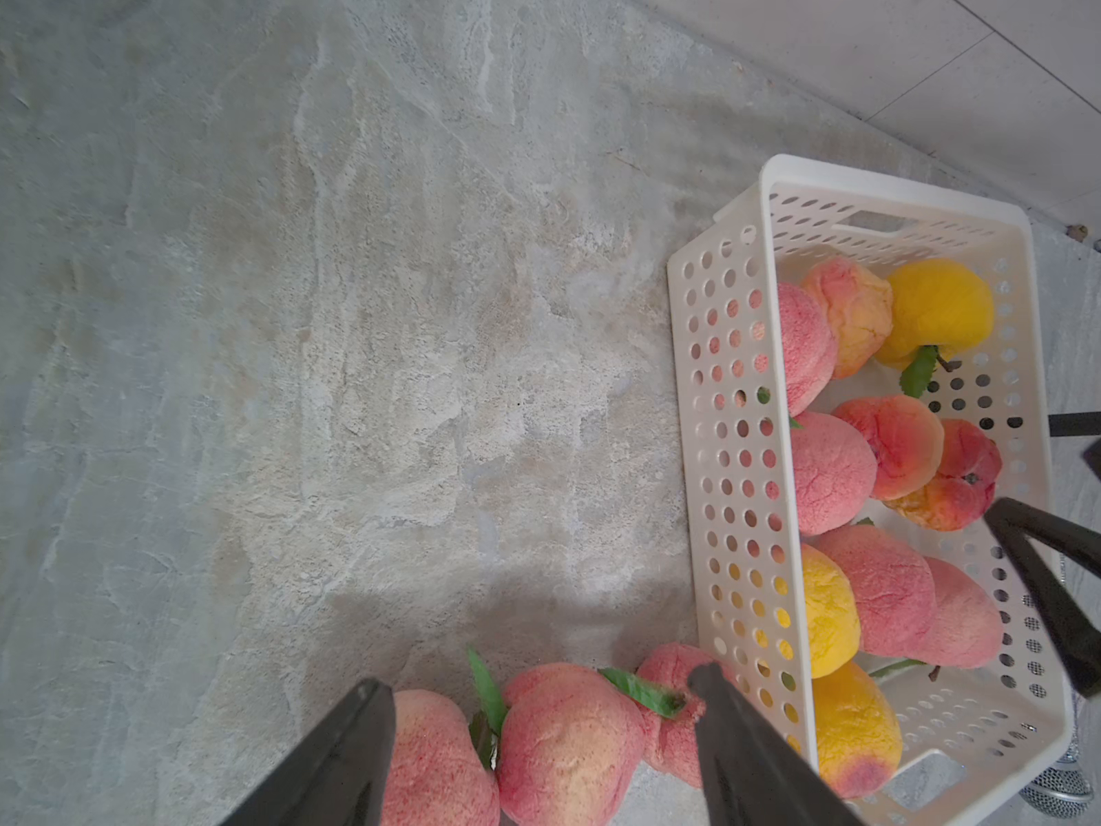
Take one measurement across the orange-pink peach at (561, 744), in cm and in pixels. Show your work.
True size ≈ 6.3 cm
Opposite edges: (499, 744), (644, 744)
Size in pixels = 644 - 499 = 145 px
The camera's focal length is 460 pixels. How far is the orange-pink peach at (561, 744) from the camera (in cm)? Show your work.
Distance from the camera = focal length · true size / size in pixels = 460 · 6.3 / 145 = 20.0 cm
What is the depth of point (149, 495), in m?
0.183
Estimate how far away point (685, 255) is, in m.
0.270
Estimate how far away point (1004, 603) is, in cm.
33.0
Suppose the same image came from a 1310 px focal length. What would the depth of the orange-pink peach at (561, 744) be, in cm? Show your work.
Distance from the camera = focal length · true size / size in pixels = 1310 · 6.3 / 145 = 56.9 cm
